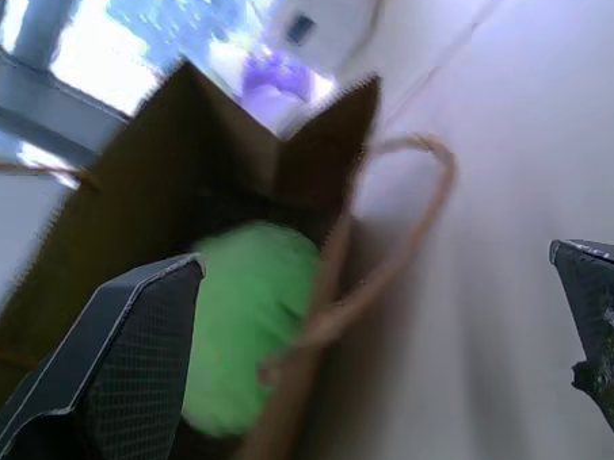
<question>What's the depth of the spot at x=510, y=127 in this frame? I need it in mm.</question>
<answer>approximately 234 mm</answer>
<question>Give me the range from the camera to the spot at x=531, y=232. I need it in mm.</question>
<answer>approximately 194 mm</answer>
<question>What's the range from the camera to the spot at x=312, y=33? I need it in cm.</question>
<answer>approximately 52.5 cm</answer>
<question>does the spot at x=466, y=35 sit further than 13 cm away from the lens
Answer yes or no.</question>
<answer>yes</answer>
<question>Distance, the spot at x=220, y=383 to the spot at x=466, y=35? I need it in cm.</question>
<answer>approximately 23.8 cm</answer>
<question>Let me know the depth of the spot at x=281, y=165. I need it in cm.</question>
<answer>approximately 29.7 cm</answer>
